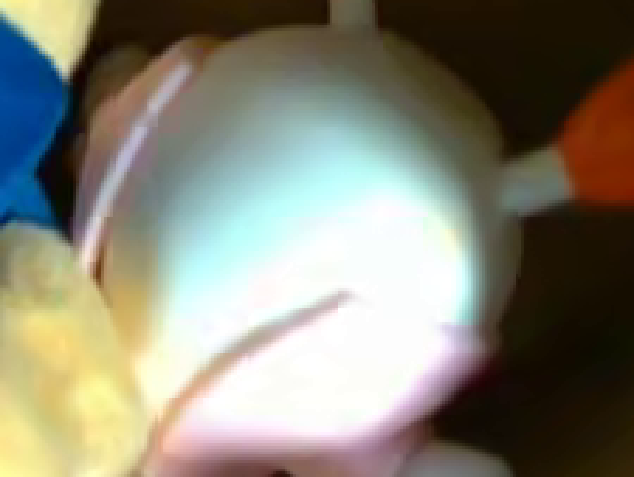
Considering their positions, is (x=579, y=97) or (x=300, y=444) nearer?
(x=300, y=444)

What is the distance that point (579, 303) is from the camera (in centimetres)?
14.0

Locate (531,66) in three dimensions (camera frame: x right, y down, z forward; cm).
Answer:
(3.1, -2.5, 13.3)

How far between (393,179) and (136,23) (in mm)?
51

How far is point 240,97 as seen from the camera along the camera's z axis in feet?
0.353

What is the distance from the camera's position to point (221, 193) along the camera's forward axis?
0.106 m

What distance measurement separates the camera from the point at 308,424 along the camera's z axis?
0.112 m

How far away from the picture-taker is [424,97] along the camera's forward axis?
0.354 ft

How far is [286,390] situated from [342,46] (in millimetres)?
41

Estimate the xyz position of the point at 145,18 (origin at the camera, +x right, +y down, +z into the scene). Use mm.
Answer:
(-23, -30, 135)

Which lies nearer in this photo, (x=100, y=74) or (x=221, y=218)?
(x=221, y=218)

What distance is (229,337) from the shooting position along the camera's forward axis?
0.352 feet

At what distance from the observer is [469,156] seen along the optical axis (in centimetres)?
10.7

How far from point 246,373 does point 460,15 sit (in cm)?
6.0

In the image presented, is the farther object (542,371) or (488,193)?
(542,371)

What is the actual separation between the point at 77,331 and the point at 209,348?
0.014 metres

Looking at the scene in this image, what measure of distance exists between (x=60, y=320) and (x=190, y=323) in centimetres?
1.3

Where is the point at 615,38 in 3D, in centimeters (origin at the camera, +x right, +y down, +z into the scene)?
(4.4, -3.0, 13.0)

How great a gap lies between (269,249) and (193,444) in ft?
0.086

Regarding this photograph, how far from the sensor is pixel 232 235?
0.345ft

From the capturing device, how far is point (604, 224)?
13.6 cm
